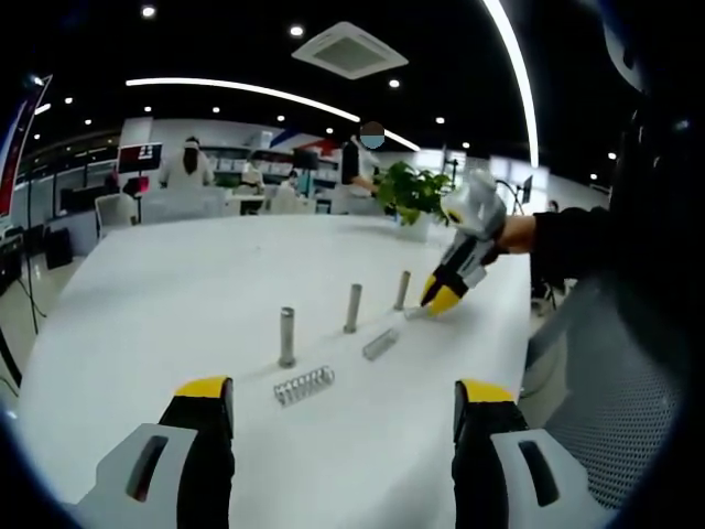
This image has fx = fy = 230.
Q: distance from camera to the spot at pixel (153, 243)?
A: 0.506 meters
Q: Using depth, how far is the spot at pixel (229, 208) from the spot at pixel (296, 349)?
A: 2.885 meters
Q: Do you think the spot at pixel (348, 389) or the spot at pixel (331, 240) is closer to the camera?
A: the spot at pixel (348, 389)
